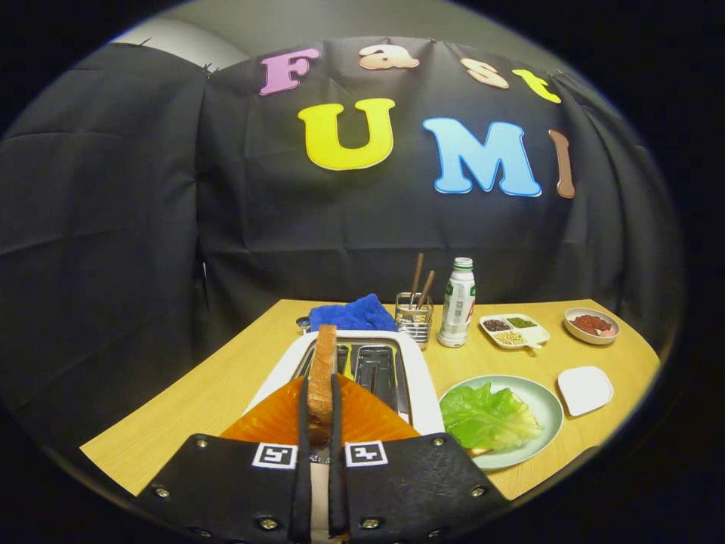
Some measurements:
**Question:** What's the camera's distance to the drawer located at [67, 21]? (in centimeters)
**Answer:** I can't see the drawer here.

**Question:** is pixel [333, 145] further away than 100 centimetres from cam
True or false?
**Answer:** false

**Question:** what is distance between the white two-slot toaster located at [425, 393] and pixel [487, 332]
(in centimeters)
**Answer:** That's roughly 46 centimetres.

**Question:** Which is the more faraway one, the wooden desk located at [195, 400] or pixel [526, 214]?
**Answer:** Looks like pixel [526, 214].

